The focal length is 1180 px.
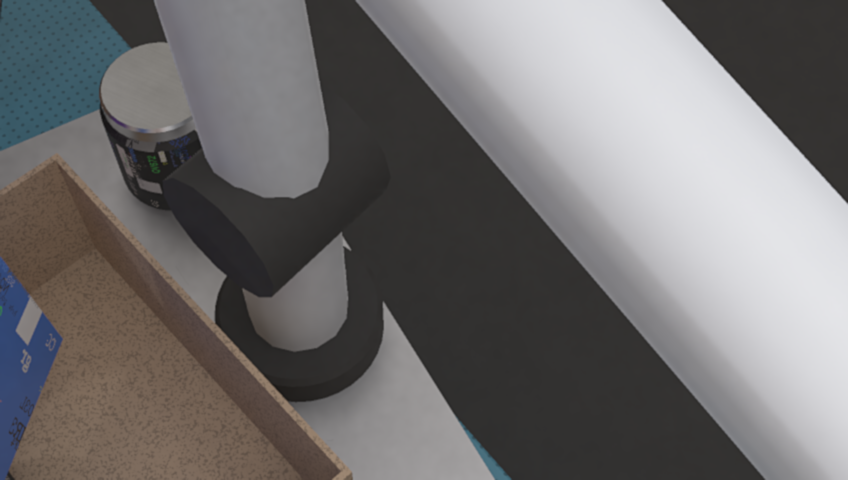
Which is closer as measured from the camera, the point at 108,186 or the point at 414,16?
the point at 414,16

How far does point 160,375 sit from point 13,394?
0.132m

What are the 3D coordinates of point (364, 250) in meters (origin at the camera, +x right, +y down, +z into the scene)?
(-0.081, 0.014, 1.601)

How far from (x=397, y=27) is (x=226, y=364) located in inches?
17.52

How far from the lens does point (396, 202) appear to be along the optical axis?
1.641 metres

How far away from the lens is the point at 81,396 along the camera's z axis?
827 mm

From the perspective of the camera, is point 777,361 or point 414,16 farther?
point 414,16

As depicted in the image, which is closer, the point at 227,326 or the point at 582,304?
the point at 227,326

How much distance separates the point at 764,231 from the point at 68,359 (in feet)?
2.084

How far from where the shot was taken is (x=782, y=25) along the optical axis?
1.811 meters

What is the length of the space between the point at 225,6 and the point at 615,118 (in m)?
0.256

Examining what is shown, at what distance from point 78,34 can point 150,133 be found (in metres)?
0.226

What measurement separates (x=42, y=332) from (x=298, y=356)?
16.9cm

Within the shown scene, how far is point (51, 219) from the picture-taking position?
2.710 feet

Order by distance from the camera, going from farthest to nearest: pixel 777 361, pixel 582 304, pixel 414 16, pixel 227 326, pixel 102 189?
pixel 582 304 → pixel 102 189 → pixel 227 326 → pixel 414 16 → pixel 777 361

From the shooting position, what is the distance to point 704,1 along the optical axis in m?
1.833

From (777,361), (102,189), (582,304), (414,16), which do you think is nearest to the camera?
(777,361)

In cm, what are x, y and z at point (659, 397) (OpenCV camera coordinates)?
(29.8, 19.9, 149.8)

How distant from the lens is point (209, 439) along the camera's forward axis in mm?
812

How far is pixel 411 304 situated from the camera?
61.45 inches

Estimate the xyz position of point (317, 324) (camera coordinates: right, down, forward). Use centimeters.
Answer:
(-7.1, 5.6, 78.6)

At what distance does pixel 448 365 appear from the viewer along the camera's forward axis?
1.517 meters

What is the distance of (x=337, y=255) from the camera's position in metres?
0.743
